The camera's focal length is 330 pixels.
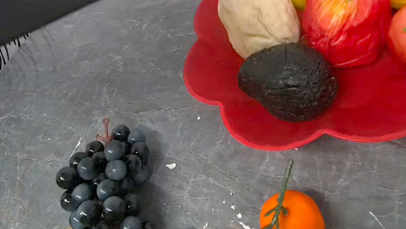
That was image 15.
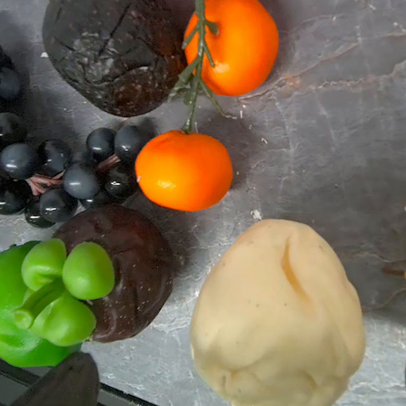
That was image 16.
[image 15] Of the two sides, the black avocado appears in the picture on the right.
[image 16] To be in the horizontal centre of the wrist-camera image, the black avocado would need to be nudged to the right.
